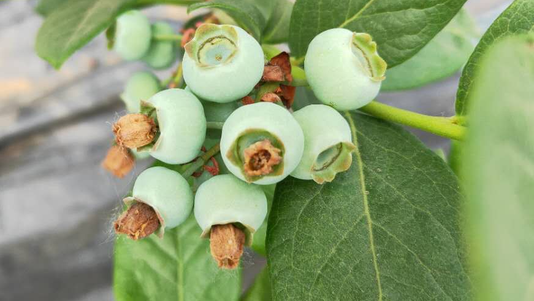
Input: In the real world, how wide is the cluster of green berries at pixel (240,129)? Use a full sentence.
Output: The cluster of green berries at pixel (240,129) is approximately 0.035m in width.
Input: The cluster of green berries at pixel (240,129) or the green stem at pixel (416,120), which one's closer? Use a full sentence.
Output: In the depth comparison of the green stem at pixel (416,120) and the cluster of green berries at pixel (240,129), the closer one is the cluster of green berries.
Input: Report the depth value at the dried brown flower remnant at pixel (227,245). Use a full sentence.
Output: The dried brown flower remnant at pixel (227,245) is at a depth of 0.118m.
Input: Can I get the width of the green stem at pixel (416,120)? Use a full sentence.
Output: A gripper closing on the green stem at pixel (416,120) needs an opening of about 0.002m.
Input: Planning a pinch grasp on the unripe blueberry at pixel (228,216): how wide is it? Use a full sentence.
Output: The true width of the unripe blueberry at pixel (228,216) is 0.010m.
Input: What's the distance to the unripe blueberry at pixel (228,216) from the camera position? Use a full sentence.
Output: The unripe blueberry at pixel (228,216) appears at a camera distance of 0.117m.
